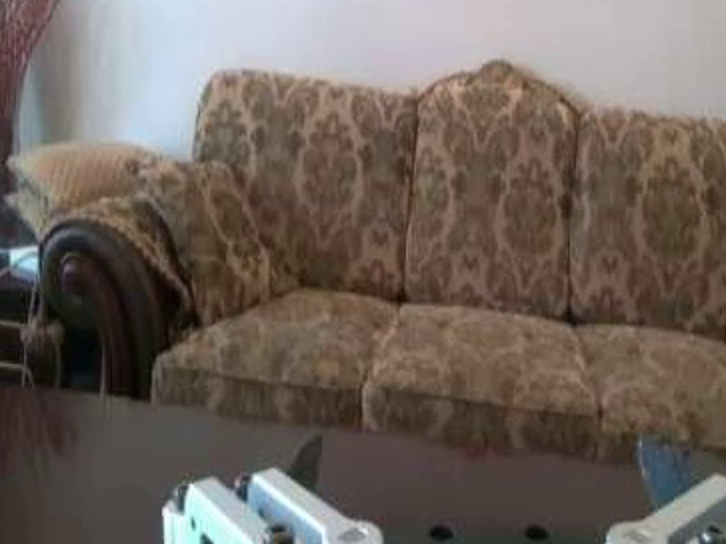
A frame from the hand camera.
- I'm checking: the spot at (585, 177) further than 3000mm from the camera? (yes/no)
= No.
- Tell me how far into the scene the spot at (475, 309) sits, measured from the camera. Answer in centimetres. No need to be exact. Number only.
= 204
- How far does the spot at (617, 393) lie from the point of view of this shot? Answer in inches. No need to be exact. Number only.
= 61
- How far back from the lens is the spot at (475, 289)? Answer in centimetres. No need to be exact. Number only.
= 210
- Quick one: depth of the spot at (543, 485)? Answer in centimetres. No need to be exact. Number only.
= 109
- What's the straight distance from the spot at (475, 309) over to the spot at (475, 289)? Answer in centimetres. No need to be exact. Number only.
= 8
